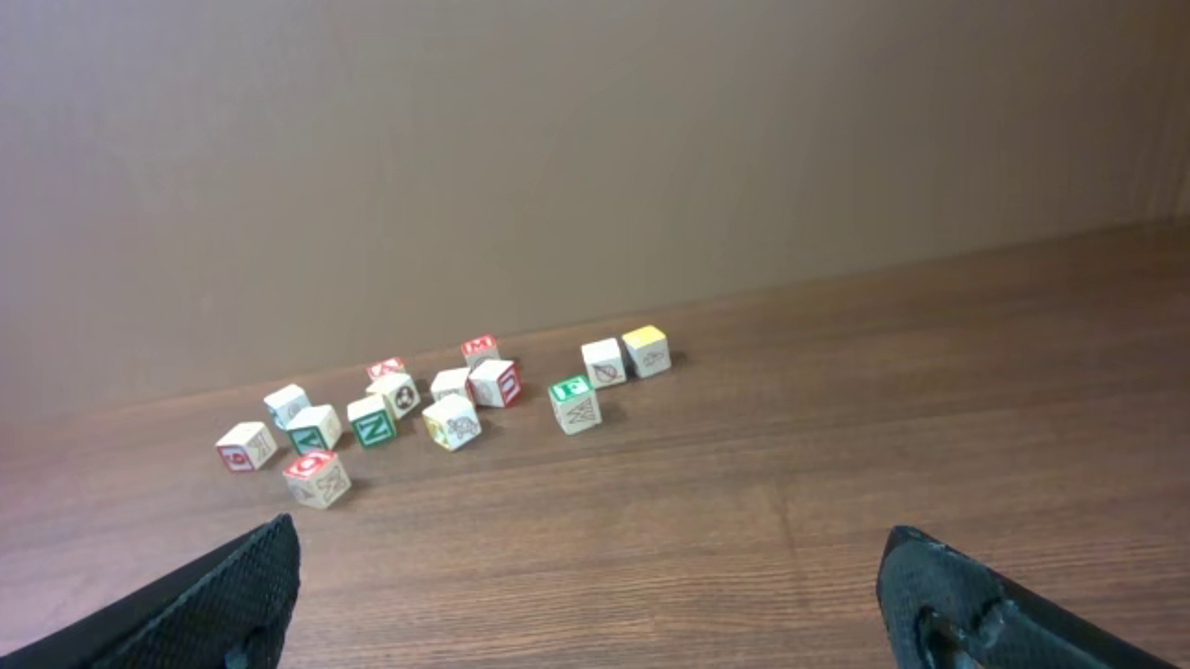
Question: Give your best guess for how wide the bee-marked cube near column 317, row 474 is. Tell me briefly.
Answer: About 4.1 centimeters, judging by the image.

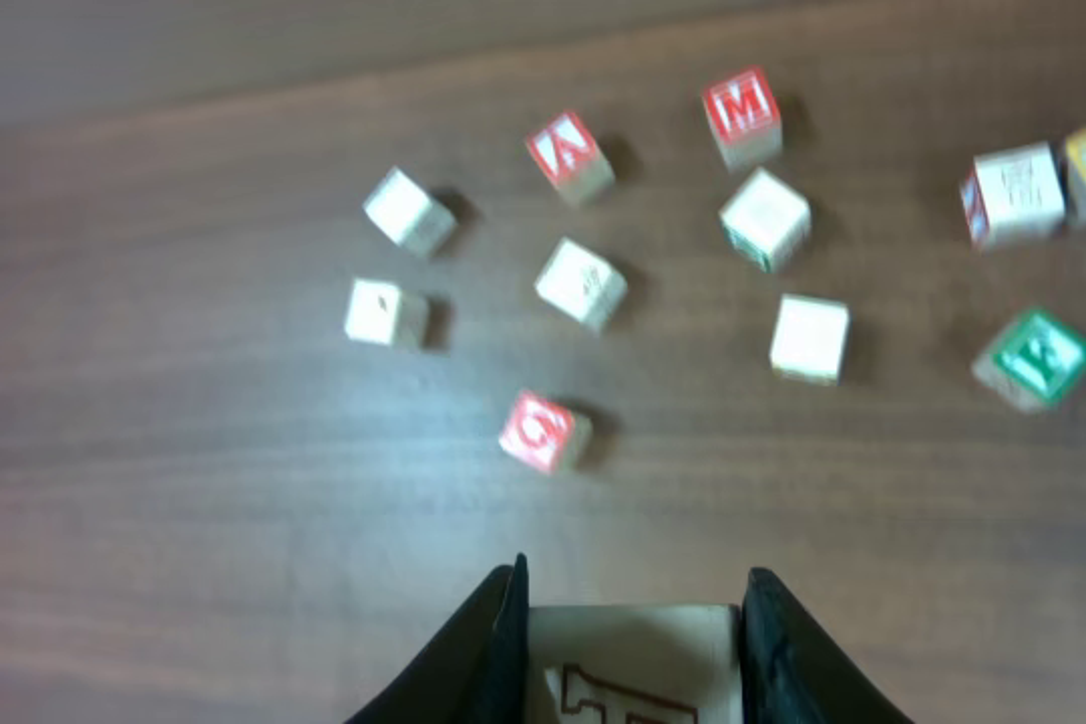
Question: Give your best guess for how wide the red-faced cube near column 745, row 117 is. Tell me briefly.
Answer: About 3.2 centimeters, judging by the image.

